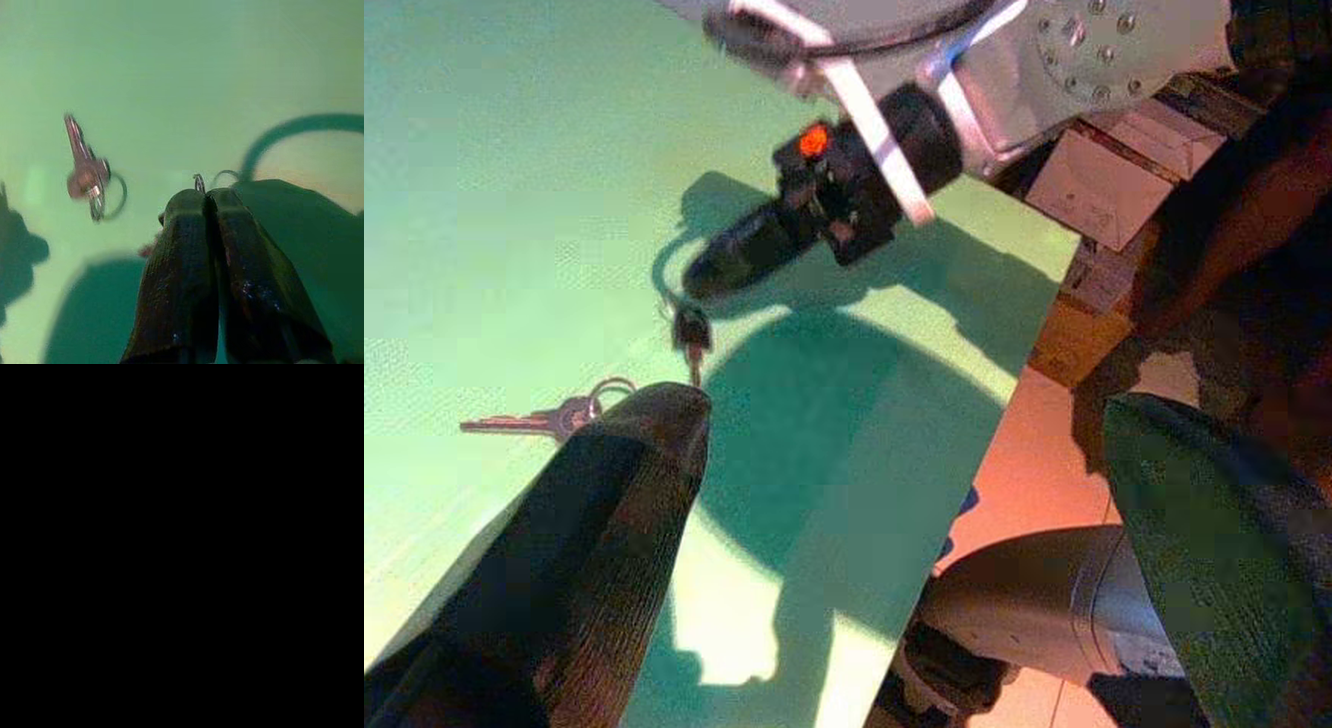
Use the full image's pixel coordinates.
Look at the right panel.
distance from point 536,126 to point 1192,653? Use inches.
Looks like 15.5 inches.
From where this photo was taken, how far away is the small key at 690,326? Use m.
About 0.299 meters.
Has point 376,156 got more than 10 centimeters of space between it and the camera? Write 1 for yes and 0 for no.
1
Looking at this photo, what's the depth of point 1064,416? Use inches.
41.0 inches or so.
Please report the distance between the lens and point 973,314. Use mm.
359 millimeters.
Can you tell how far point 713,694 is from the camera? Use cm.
21.6 centimeters, roughly.
